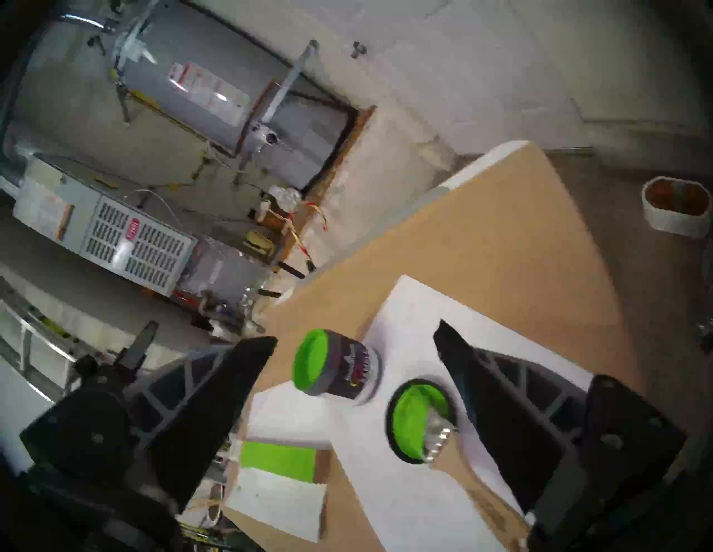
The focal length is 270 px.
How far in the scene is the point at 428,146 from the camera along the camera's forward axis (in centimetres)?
157.0

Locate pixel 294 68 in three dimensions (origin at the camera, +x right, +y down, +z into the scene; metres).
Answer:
(-0.304, -1.031, 1.286)

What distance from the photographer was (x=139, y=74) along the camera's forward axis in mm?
1170

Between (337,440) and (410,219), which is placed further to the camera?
(410,219)

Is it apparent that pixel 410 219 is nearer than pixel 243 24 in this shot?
Yes

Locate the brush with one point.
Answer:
[472,481]

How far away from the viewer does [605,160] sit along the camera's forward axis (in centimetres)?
84.0

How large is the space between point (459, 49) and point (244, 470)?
137.7 centimetres

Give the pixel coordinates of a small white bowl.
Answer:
(674, 209)

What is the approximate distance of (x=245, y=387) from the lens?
0.093m

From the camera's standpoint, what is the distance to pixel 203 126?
4.742ft

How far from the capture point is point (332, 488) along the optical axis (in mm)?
271

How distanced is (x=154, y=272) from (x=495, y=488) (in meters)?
1.607

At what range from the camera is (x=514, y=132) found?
1134 millimetres

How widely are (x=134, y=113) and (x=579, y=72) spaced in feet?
7.929

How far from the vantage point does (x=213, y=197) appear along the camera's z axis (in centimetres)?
191.7

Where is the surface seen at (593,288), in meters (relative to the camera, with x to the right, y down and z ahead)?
(0.174, 0.015, 0.173)

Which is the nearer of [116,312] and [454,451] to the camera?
[454,451]

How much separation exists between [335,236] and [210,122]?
958 mm
